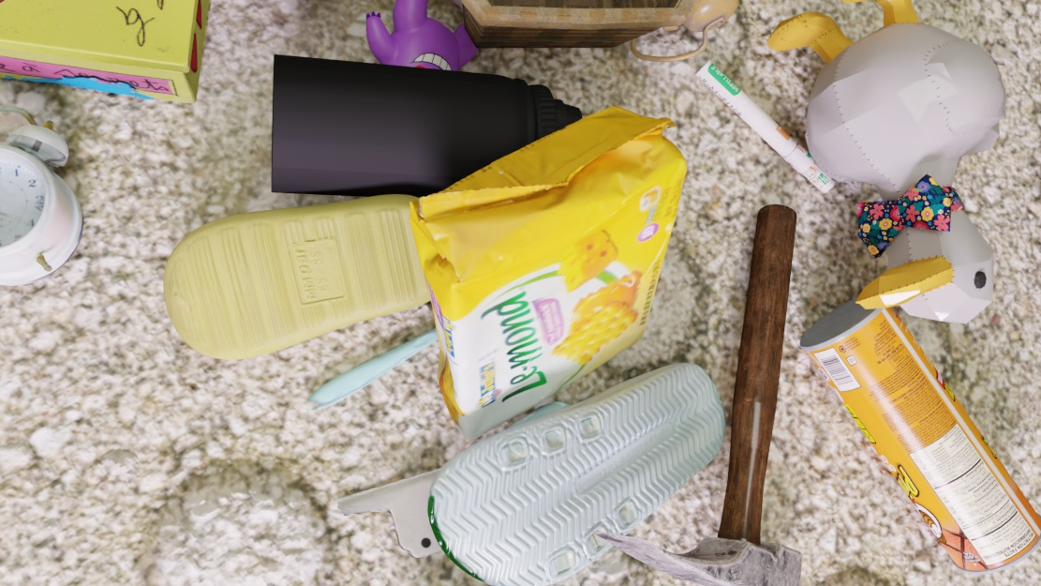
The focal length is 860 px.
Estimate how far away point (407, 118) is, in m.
0.53
